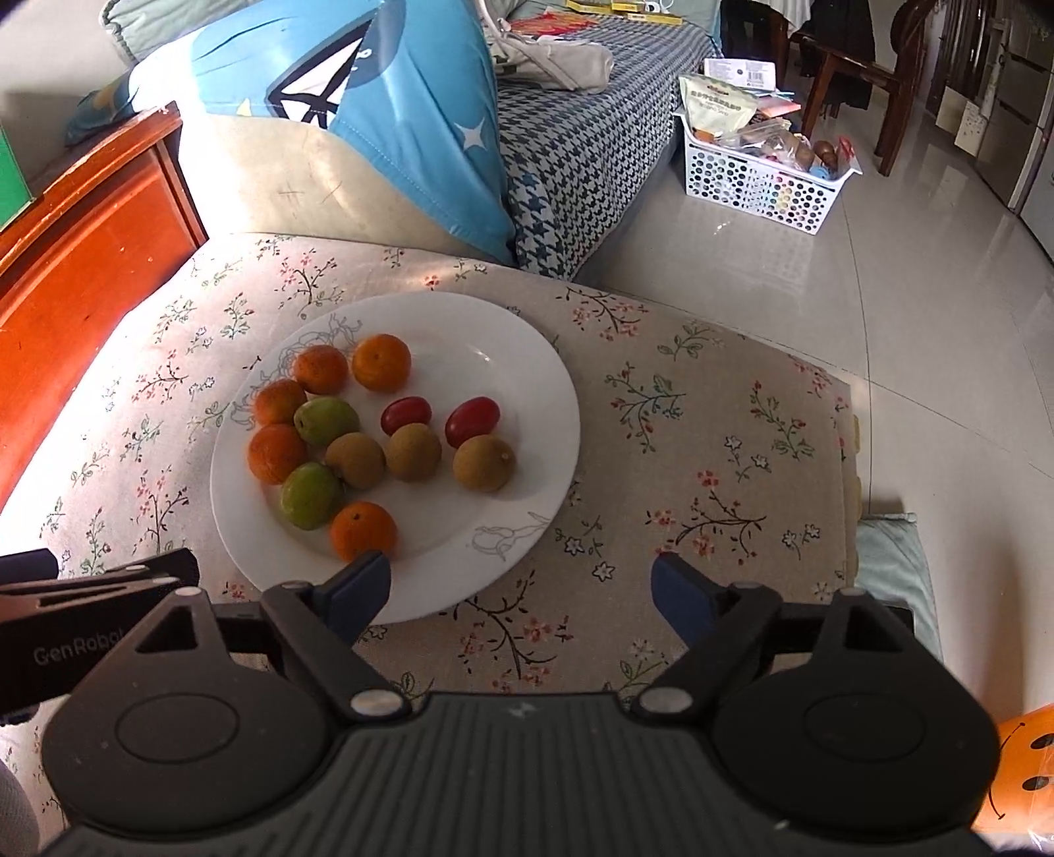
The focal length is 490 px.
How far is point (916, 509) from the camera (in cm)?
56.1
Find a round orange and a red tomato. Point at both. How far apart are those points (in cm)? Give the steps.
Round orange: at (382, 358), depth: about 25.5 cm
Red tomato: at (473, 418), depth: about 23.9 cm
Offset across the image: about 6.2 cm
Depth offset = 25.5 - 23.9 = 1.6 cm
Distance = sqrt(offset across the image^2 + depth offset^2) = sqrt(6.2^2 + 1.6^2) = 6.4 cm
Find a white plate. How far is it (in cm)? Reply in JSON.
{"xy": [459, 540], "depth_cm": 21.9}
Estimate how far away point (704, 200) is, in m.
1.034
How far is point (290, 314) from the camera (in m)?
0.322
